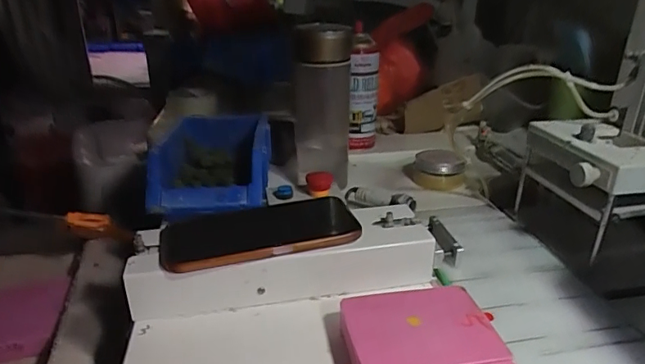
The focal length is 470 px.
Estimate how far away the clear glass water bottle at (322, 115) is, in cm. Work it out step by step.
Edge pixels: (339, 24), (339, 187)
Actual size: about 19.5 cm
Apparent size = 187 - 24 = 163 px
Depth = focal length * actual size / apparent size = 470 * 19.5 / 163 = 56.2 cm
